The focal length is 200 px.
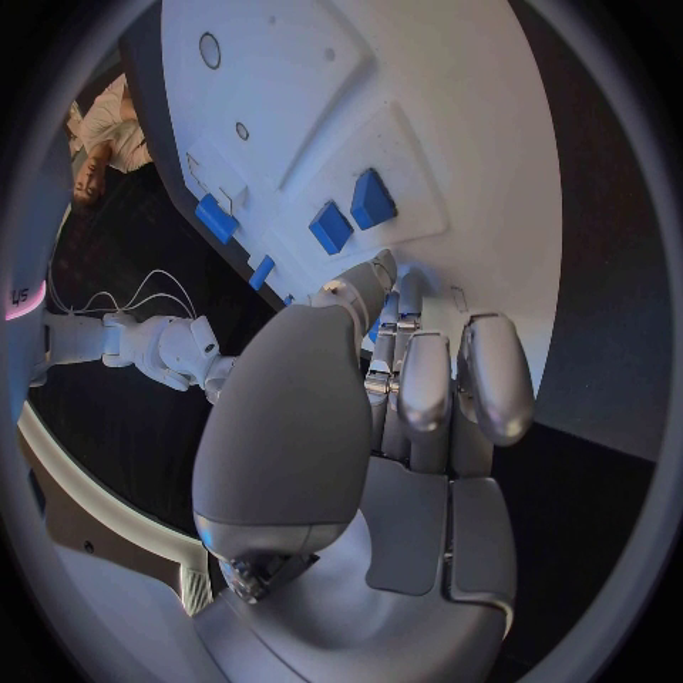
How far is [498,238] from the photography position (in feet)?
0.204

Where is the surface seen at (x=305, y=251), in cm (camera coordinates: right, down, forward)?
(-3.7, -6.9, 17.5)

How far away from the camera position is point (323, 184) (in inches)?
3.69

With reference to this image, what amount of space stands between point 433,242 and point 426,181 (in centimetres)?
2.8

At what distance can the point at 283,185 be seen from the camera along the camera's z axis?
0.114 m

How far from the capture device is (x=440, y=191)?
0.064 m

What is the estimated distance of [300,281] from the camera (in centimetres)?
24.1

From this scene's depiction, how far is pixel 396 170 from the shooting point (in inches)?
2.62

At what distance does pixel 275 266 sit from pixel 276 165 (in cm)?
16.2

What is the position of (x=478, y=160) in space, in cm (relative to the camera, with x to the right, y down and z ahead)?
(4.5, -4.9, 4.5)

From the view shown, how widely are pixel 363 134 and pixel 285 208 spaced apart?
3.75 inches

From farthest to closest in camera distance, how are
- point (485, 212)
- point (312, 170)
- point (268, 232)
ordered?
1. point (268, 232)
2. point (312, 170)
3. point (485, 212)

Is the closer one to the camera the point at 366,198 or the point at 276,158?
the point at 366,198

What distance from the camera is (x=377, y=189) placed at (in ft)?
0.243

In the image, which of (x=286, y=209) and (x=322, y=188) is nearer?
(x=322, y=188)

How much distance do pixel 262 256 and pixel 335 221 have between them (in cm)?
18.5

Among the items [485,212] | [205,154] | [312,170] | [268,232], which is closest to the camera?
[485,212]

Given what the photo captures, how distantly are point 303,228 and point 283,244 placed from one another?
0.176 feet

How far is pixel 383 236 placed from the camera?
0.103 m

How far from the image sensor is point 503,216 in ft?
0.178

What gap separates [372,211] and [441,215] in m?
0.031

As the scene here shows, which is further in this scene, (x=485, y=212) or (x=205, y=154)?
(x=205, y=154)

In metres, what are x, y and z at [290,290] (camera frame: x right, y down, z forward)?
(-0.083, -0.064, 0.293)
